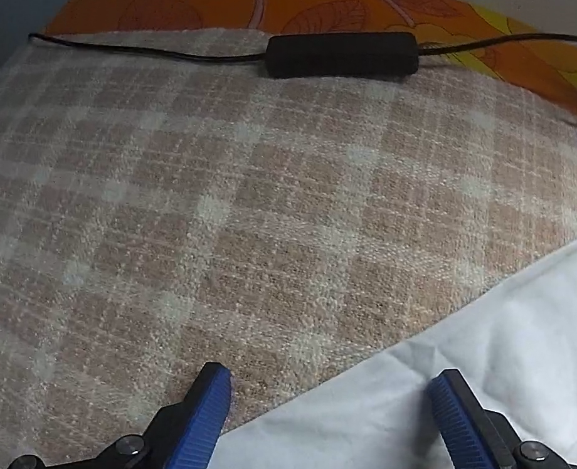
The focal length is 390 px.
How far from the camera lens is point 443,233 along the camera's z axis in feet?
0.45

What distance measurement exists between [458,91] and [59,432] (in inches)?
8.92

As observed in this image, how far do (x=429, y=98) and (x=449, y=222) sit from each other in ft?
0.21

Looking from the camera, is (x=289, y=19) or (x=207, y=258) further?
(x=289, y=19)

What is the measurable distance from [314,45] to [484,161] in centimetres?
9.5

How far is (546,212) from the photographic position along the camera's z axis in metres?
0.14

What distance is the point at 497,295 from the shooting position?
125mm

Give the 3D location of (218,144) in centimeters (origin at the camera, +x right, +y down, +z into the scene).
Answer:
(-3.0, -3.8, 15.8)

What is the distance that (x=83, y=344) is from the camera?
0.419 feet

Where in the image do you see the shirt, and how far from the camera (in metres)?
(543,399), 0.104 metres

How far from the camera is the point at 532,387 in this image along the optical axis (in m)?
0.11

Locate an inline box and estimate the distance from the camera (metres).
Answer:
(339, 54), 0.164 metres

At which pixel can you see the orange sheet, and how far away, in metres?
[324, 4], 0.198 metres

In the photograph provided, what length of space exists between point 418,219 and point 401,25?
0.12 meters

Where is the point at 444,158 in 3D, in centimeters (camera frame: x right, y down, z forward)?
(6.4, -3.2, 14.9)

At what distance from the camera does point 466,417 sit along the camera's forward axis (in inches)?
3.22

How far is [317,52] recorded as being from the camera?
0.17 meters

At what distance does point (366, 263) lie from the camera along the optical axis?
0.13m

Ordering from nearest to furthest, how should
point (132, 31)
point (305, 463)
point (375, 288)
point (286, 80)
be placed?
point (305, 463) < point (375, 288) < point (286, 80) < point (132, 31)
